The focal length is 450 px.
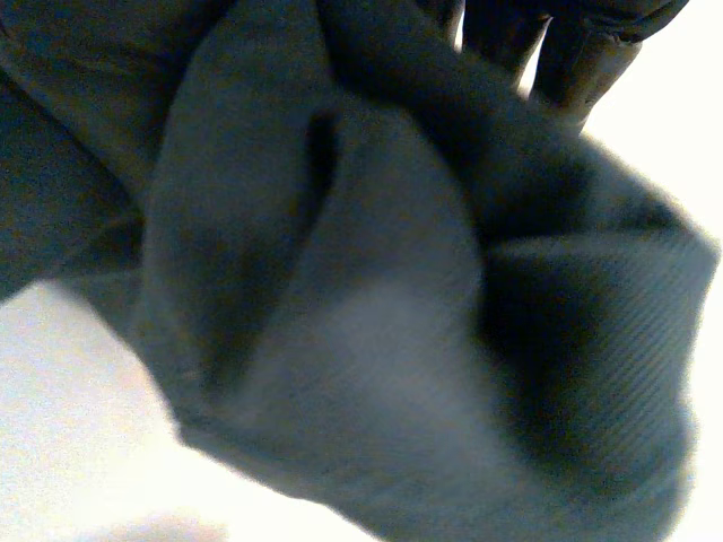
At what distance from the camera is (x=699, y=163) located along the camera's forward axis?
1.467 ft
